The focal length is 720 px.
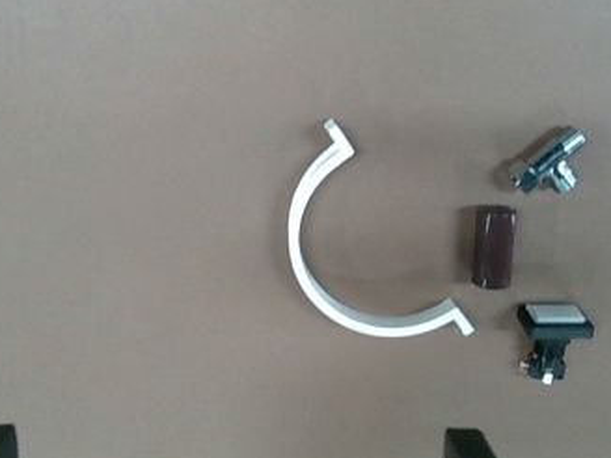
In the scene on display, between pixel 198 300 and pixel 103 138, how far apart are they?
0.149 m

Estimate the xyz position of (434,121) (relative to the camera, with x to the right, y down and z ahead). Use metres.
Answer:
(0.098, -0.082, 0.553)

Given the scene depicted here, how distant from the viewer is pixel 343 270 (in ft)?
1.910

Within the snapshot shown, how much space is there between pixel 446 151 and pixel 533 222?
9.3cm

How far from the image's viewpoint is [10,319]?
57.9 centimetres

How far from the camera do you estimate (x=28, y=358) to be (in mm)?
589

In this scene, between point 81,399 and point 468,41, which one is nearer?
point 468,41

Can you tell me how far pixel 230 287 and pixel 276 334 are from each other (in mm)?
55

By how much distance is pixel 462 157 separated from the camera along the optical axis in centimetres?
56.2

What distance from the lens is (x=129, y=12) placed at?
518 millimetres

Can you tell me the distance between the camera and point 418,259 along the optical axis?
1.912 ft

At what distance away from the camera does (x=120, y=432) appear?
2.008 ft

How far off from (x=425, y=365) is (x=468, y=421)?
0.065m

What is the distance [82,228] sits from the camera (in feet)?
1.841

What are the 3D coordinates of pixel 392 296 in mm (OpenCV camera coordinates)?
(69, 55, 590)

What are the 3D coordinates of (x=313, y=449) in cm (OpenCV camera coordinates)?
(0.7, 18.8, 62.5)

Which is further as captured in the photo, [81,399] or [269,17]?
[81,399]

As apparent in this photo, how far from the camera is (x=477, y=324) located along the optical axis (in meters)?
0.601

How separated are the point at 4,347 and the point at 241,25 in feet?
1.061

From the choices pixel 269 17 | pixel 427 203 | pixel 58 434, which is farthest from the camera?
pixel 58 434

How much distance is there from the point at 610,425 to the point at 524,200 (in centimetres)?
21.9

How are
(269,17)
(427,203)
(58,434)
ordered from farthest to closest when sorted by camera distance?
1. (58,434)
2. (427,203)
3. (269,17)

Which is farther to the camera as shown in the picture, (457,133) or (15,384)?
(15,384)
